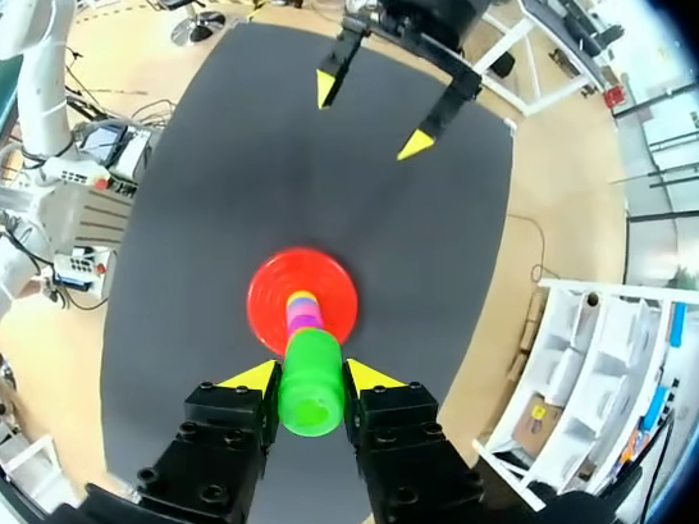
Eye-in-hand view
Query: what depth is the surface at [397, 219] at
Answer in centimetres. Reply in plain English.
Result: The camera is 45.0 cm from the surface at [397, 219].
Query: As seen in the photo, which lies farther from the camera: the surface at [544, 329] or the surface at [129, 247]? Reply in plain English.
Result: The surface at [544, 329].
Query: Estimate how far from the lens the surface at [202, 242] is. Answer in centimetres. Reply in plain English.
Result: 38.8 cm.
